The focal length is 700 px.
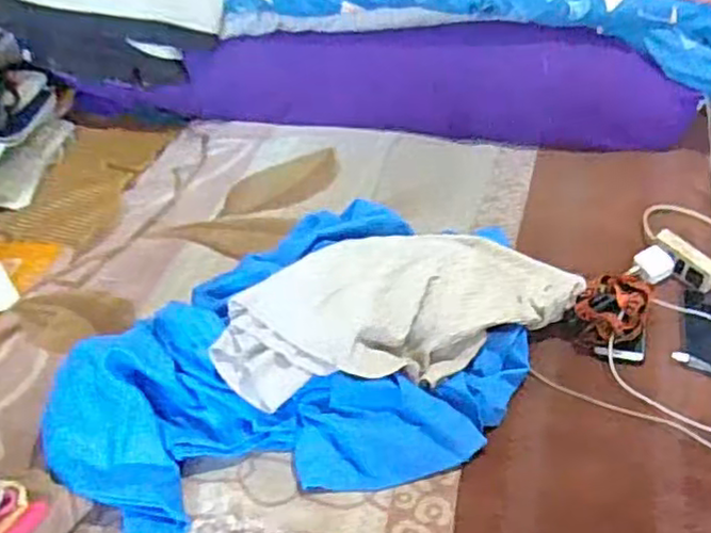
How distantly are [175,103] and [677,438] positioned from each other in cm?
125.0

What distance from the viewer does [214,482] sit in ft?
2.771

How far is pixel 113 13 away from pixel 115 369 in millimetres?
955

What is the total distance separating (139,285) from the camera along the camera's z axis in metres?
1.195

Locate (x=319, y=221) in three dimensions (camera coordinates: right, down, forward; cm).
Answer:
(-4.0, -5.7, 110.7)

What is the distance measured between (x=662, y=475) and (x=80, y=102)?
4.492 ft

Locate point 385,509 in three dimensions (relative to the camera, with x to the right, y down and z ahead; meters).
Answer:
(0.035, 0.282, 0.798)

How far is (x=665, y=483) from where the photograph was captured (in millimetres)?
751

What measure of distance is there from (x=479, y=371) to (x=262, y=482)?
0.291m

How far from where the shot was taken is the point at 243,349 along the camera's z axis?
2.873ft

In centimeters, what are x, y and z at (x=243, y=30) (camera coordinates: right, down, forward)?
(-18.2, -42.6, 152.0)

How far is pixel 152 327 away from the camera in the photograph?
3.083 feet

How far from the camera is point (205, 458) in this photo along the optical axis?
86.2cm

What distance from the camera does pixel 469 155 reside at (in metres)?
1.471

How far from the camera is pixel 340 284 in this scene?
899mm

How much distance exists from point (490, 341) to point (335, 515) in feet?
0.956

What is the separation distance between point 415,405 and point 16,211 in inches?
34.98

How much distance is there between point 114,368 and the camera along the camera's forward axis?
0.898 metres
